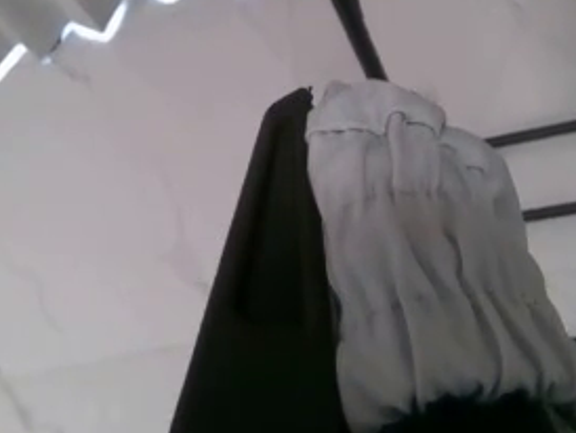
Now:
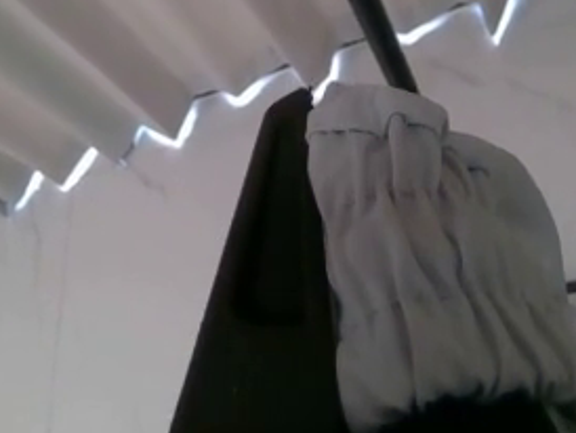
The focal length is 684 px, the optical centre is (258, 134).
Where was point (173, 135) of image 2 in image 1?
[101, 29]
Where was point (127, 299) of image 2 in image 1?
[43, 185]
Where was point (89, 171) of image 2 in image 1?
[13, 68]
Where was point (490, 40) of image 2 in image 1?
out of view
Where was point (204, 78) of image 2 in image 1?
out of view
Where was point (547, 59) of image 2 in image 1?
out of view
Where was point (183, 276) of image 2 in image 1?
[102, 161]
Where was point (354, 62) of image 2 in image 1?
out of view
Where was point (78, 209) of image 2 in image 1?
out of view
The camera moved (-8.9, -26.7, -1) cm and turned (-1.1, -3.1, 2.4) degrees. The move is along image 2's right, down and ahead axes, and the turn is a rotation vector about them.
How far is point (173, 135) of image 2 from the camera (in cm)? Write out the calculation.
Match in image 1: (101, 29)
Lens distortion: small
Corrected for the turn = (101, 29) rotated by (1.1, 3.1, -2.4) degrees = (135, 23)
Parallax in y = 23 − 135 = -112 px
Pixels from centre = 23 − 134 = -111 px
Depth = (focal length × move down − pixels from centre × move ahead) / parallax = (684 × (-26.7) − (-111) × (-1)) / (-112) = (-18262.8 − 111) / (-112) = -18373.8 / (-112) = 164.1 cm
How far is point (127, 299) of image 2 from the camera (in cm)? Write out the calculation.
Match in image 1: (43, 185)
Lens distortion: small
Corrected for the turn = (43, 185) rotated by (1.1, 3.1, -2.4) degrees = (85, 179)
Parallax in y = 179 − 299 = -120 px
Pixels from centre = 179 − 134 = 45 px
Depth = (focal length × move down − pixels from centre × move ahead) / parallax = (684 × (-26.7) − 45 × (-1)) / (-120) = (-18262.8 − (-45)) / (-120) = -18217.8 / (-120) = 151.8 cm
